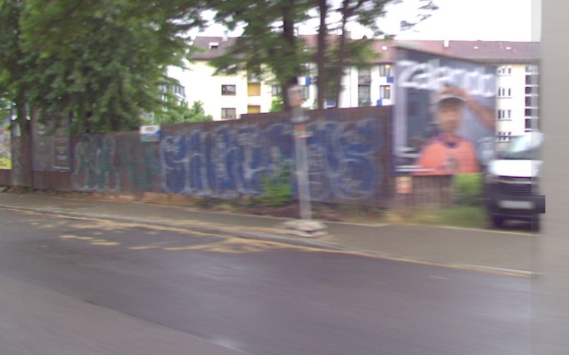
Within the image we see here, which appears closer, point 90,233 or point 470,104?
point 470,104

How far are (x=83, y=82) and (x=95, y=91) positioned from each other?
2.78 ft

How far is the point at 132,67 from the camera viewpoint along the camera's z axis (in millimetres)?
21046

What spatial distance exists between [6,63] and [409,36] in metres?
15.2

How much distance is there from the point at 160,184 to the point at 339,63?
24.7 ft

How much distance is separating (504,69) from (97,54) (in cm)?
1406

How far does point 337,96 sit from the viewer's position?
53.0 ft

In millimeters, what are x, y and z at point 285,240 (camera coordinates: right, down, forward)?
(30, 1107, 11068)

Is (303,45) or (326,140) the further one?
(303,45)

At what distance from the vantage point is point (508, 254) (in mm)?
8834

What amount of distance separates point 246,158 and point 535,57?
69.3 m

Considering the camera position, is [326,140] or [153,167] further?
[153,167]

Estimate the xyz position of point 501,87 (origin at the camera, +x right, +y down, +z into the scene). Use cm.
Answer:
(530, -215, 1422)

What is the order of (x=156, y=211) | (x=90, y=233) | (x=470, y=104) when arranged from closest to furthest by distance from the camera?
(x=470, y=104), (x=90, y=233), (x=156, y=211)

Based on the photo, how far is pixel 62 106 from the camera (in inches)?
884

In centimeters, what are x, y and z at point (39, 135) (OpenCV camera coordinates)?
(-970, -165, 2545)

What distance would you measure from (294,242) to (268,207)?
3605 millimetres

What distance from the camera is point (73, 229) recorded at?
1551cm

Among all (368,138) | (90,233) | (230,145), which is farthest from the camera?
(230,145)

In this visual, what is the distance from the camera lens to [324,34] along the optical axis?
45.8 ft

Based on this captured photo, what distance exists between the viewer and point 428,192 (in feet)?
42.0

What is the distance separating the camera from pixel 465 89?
13374 mm

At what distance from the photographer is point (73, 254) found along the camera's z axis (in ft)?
37.0
